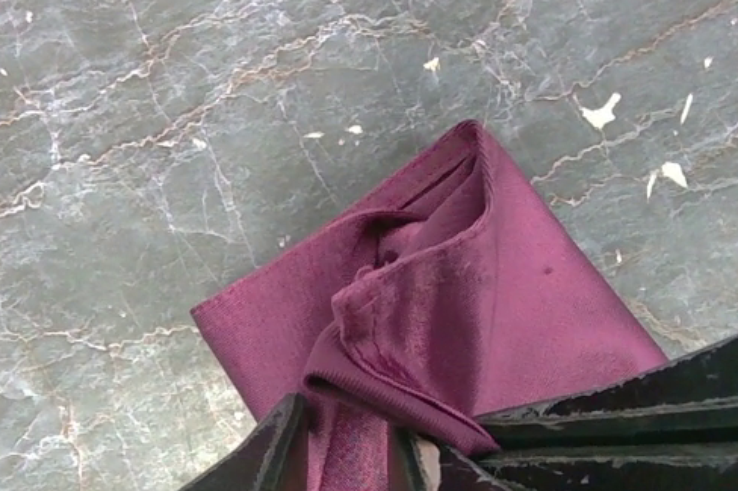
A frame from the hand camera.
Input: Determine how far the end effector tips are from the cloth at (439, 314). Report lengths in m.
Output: Close to 0.040 m.
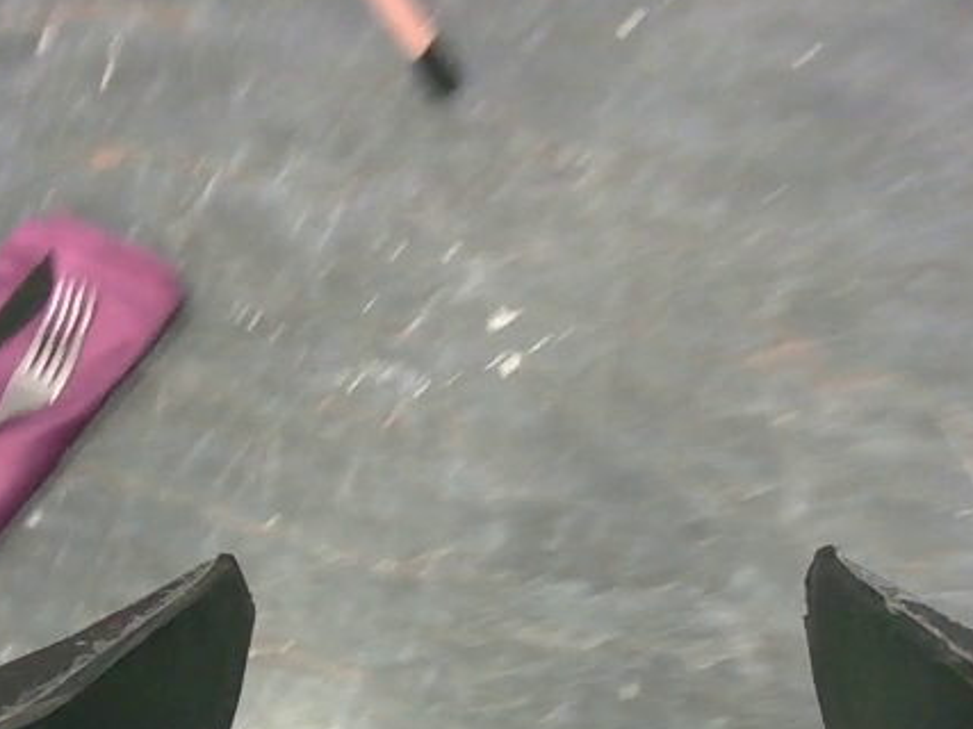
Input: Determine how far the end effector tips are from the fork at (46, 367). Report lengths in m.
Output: Close to 0.374 m.
